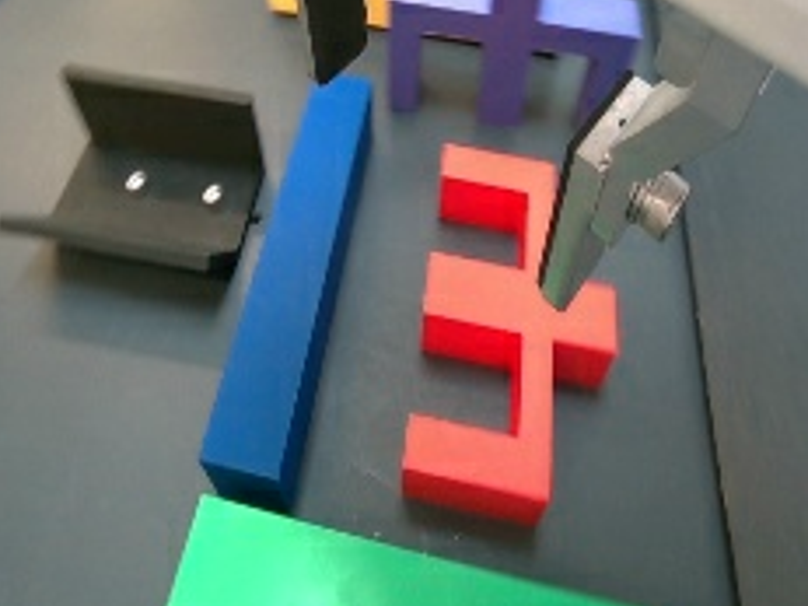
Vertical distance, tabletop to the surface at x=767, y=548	0.8 in
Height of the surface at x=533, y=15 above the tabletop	2.8 in
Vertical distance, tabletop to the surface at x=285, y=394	1.4 in
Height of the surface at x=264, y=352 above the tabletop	1.4 in
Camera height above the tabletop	10.8 in
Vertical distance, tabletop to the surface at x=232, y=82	0.0 in
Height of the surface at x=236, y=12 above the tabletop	0.0 in
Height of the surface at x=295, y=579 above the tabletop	1.5 in
